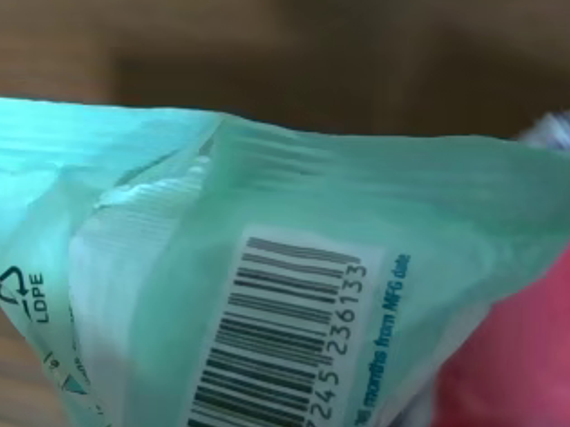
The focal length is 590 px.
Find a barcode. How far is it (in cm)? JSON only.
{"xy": [285, 313], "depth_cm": 7.3}
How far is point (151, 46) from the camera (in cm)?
15.5
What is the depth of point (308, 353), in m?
0.071
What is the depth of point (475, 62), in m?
0.155
